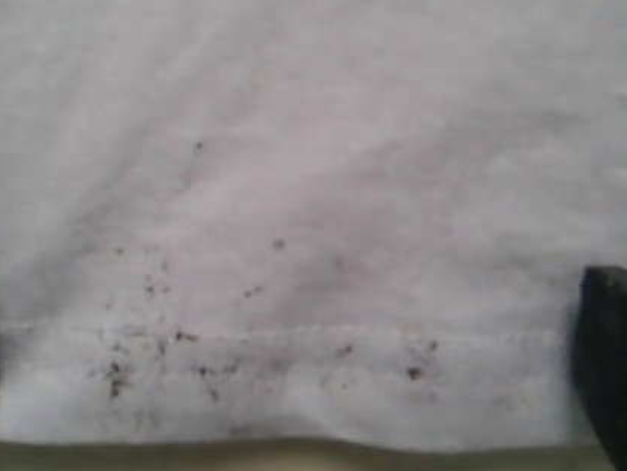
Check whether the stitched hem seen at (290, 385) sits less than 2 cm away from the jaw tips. Yes
